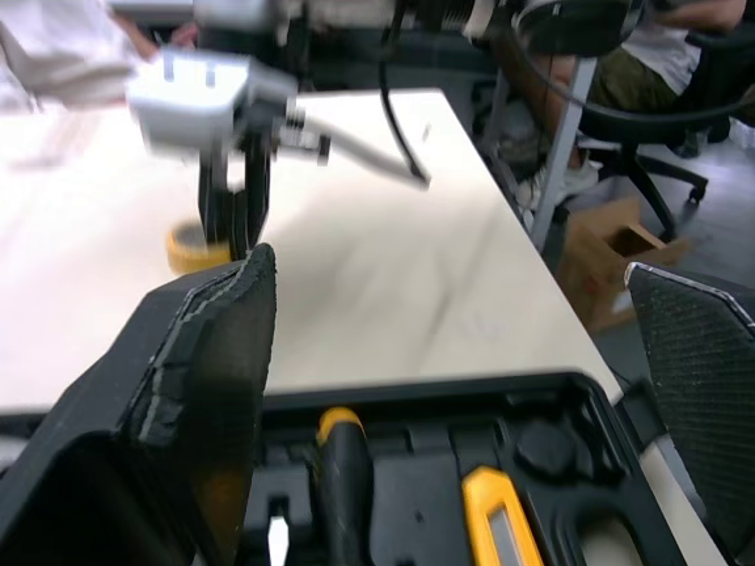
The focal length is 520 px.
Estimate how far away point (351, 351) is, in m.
0.327
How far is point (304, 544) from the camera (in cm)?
21.1
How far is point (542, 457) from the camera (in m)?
0.246
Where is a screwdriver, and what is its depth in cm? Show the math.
Pixel: (345, 464)
Opposite edges: (316, 492), (372, 492)
Size in pixels = 372 - 316 = 56 px
True size ≈ 2.5 cm
Depth = focal length · true size / size in pixels = 520 · 2.5 / 56 = 23.2 cm
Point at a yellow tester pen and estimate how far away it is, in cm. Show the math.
Pixel: (505, 549)
Opposite edges: (470, 542), (526, 522)
Size in pixels = √((526 - 470)² + (542 - 522)²) = 59 px
True size ≈ 2.6 cm
Depth = focal length · true size / size in pixels = 520 · 2.6 / 59 = 22.9 cm
